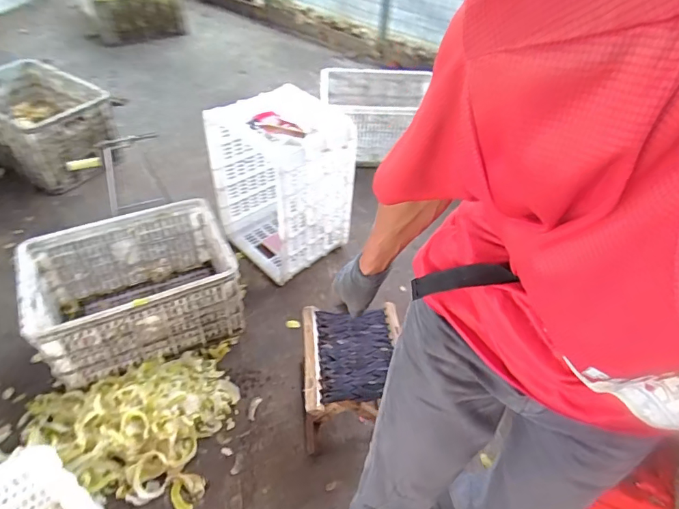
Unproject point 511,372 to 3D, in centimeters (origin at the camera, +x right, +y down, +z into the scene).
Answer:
(19.8, 13.6, 53.3)

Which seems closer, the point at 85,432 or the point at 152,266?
the point at 85,432

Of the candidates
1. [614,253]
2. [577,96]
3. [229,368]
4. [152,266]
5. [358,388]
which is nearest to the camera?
[577,96]

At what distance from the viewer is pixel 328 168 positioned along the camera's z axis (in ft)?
4.438

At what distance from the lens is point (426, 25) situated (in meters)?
2.548

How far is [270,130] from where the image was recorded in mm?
1258

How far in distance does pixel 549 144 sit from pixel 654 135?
0.043m

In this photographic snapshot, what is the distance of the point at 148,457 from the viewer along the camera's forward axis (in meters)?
1.098

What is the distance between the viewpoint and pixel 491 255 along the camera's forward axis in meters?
0.501

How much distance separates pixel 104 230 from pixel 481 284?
3.822 ft

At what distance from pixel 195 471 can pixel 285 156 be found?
83.4 cm

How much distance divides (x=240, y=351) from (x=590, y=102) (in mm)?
1260

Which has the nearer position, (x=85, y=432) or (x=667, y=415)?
(x=667, y=415)

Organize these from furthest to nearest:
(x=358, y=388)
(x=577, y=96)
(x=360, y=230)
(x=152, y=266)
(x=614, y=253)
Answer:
(x=360, y=230), (x=152, y=266), (x=358, y=388), (x=614, y=253), (x=577, y=96)

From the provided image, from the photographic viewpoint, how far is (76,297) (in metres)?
1.409

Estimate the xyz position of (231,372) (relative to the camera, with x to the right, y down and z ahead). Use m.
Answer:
(-0.304, 0.333, 1.297)

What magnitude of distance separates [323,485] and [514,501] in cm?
58.7

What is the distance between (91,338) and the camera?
112.9 cm

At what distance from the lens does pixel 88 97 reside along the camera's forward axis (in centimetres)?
181.6

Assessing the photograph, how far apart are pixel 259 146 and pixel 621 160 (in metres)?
1.091

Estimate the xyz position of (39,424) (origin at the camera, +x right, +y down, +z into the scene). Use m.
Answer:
(-0.758, 0.430, 1.165)

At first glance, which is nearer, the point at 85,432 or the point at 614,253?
the point at 614,253

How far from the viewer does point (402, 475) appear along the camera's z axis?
0.675 m
